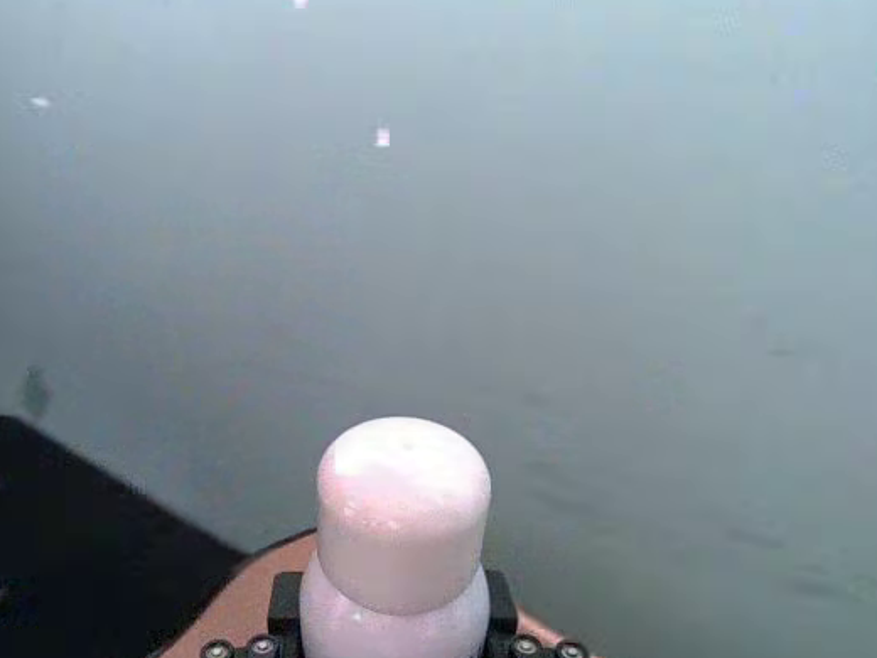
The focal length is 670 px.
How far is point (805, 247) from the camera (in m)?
0.30
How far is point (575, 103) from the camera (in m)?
0.35
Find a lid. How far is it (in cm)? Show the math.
Pixel: (402, 483)
Edges: (403, 417), (403, 613)
Apparent size = 613 - 417 = 196 px
Physical size ≈ 3.8 cm
Depth = focal length · physical size / apparent size = 670 · 3.8 / 196 = 13.0 cm
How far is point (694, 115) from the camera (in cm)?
32.0
